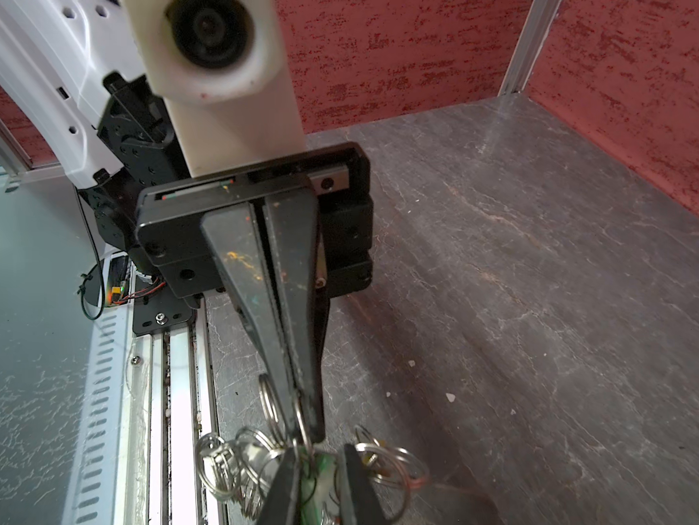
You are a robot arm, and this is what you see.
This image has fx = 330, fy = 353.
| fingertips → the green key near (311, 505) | 1.3 centimeters |
